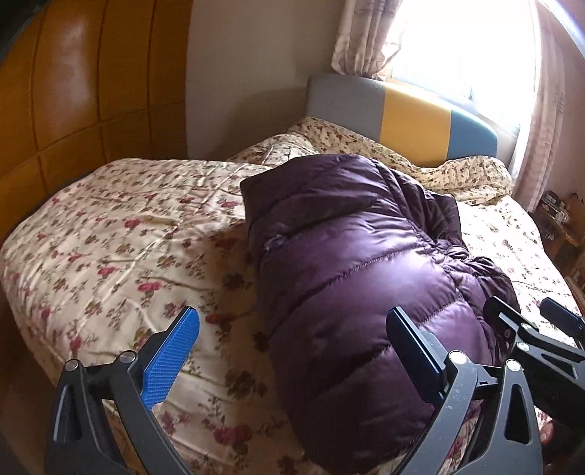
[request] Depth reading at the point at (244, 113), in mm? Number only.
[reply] 1383
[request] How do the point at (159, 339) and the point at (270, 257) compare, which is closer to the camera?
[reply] point at (159, 339)
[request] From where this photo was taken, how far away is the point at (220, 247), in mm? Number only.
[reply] 288
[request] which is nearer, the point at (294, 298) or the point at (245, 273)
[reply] point at (294, 298)
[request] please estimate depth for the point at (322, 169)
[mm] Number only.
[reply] 235
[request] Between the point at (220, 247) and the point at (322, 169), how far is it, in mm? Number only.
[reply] 160
